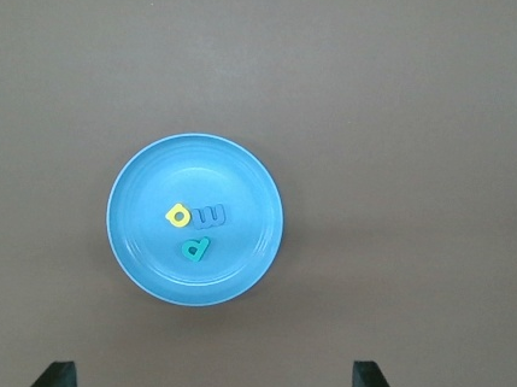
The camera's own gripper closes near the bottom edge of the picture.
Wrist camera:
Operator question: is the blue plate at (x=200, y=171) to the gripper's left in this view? yes
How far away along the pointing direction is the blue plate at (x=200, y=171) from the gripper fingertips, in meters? 0.379 meters
